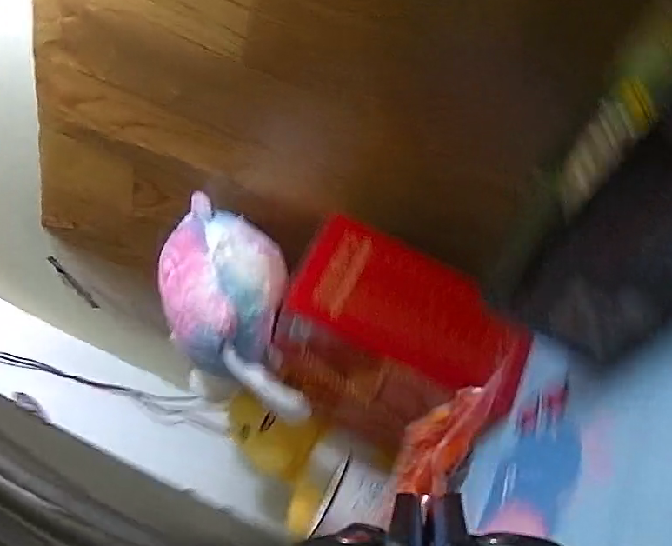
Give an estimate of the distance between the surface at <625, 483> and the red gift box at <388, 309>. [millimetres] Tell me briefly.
Close to 266 mm.

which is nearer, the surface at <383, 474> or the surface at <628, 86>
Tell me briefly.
the surface at <628, 86>

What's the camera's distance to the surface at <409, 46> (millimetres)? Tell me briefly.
About 440 mm from the camera.

